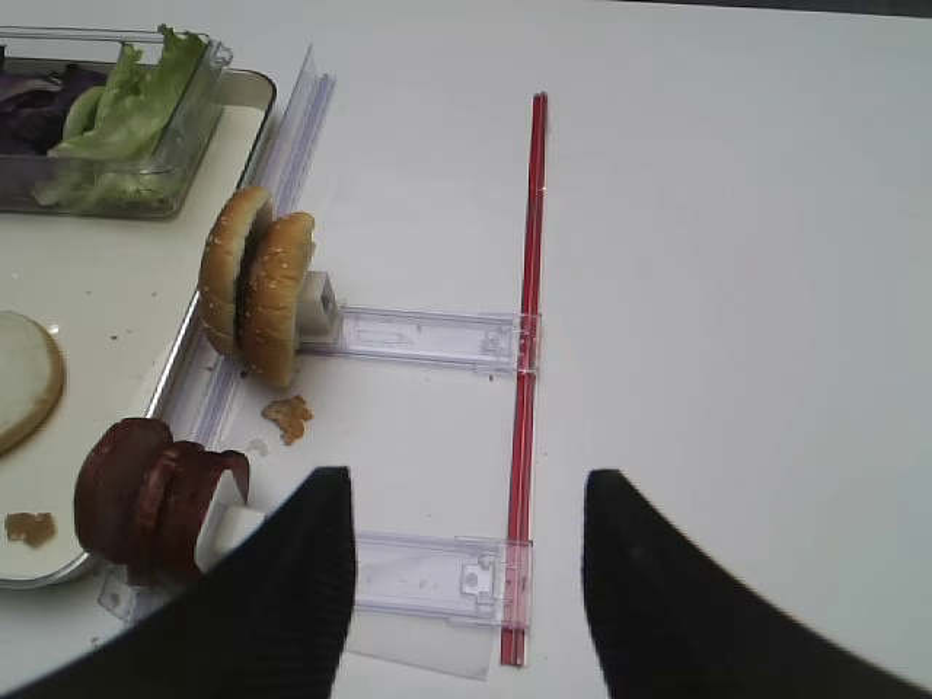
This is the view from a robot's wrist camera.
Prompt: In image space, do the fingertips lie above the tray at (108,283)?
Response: no

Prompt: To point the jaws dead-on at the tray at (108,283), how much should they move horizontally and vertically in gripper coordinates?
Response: 0.212 metres to the left / 0.064 metres down

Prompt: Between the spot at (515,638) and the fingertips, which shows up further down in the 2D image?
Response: the spot at (515,638)

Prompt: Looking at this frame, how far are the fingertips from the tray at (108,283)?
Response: ~0.373 metres

